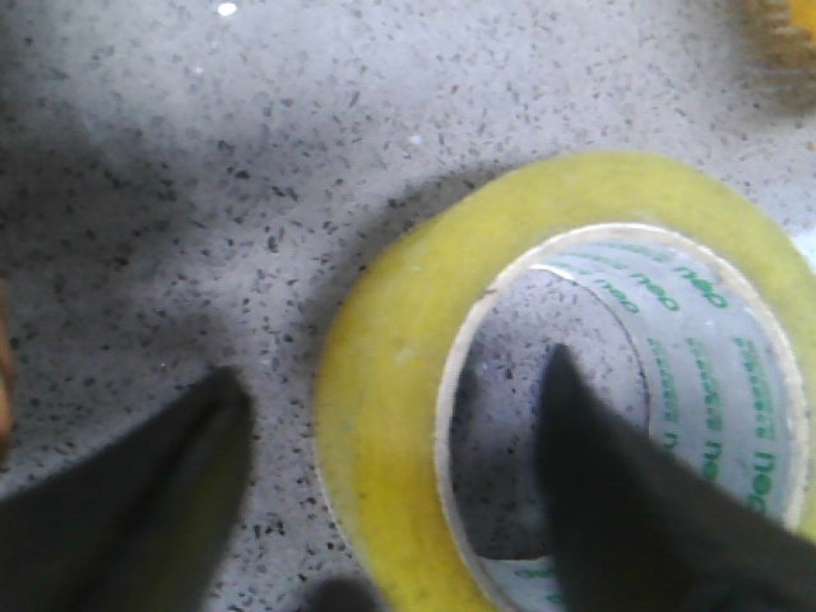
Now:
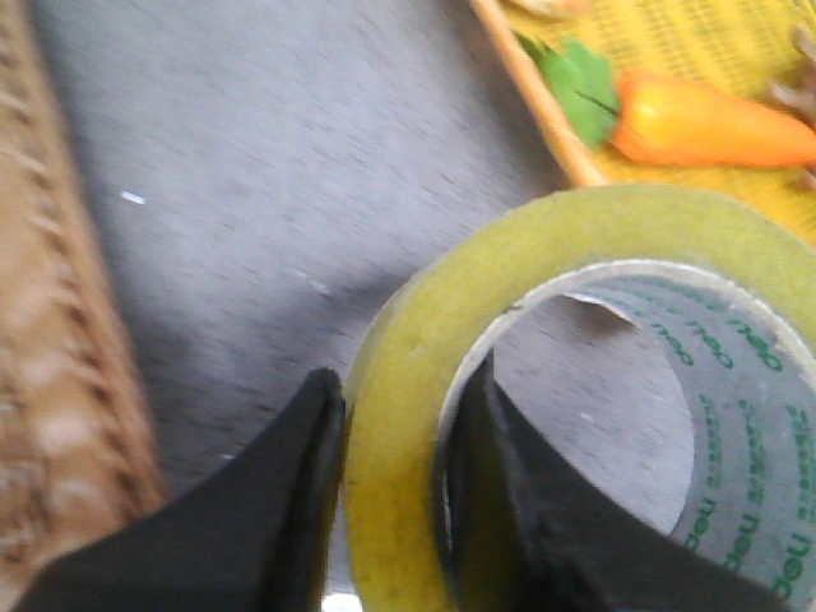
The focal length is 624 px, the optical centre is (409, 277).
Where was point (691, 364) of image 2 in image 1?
moved
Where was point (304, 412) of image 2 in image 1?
on the gripper
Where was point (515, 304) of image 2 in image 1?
moved
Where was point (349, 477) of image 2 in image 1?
moved
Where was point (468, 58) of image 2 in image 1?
out of view
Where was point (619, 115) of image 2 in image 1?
out of view
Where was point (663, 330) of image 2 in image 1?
moved
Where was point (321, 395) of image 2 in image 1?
on the gripper
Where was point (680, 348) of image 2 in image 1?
moved
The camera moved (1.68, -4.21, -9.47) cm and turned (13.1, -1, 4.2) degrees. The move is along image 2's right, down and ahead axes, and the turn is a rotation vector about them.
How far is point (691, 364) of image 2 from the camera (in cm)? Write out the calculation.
Same point in image 1: it moved, so can't triangulate
Depth ≈ 15.6 cm
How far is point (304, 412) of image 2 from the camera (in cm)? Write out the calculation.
Same point in image 1: it moves with the camera, so can't triangulate
Depth ≈ 10.0 cm
